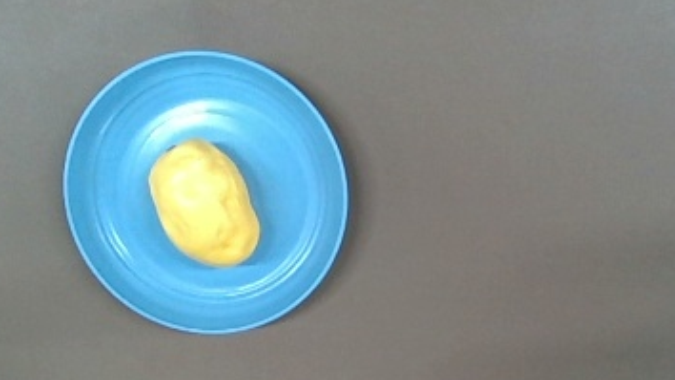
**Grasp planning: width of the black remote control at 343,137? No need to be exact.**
Not in the image

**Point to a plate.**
115,251

